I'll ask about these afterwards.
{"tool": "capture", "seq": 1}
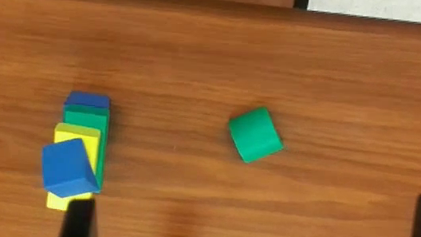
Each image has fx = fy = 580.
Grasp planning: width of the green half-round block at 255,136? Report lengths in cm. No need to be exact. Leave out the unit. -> 3
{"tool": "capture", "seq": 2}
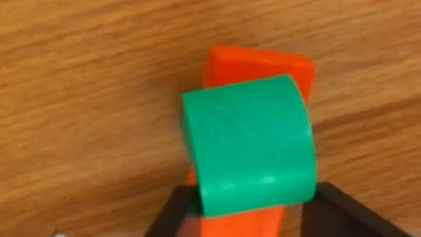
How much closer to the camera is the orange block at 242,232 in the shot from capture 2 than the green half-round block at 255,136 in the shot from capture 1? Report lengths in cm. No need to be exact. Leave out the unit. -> 24
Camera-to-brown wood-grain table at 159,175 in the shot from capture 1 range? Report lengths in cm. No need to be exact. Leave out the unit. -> 46
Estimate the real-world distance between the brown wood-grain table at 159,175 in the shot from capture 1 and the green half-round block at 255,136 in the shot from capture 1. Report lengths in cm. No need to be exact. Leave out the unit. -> 9
